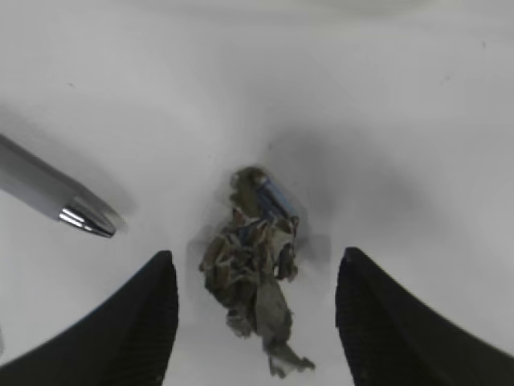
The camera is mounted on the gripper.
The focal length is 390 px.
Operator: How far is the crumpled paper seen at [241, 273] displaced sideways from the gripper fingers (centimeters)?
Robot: left 0.4 centimeters
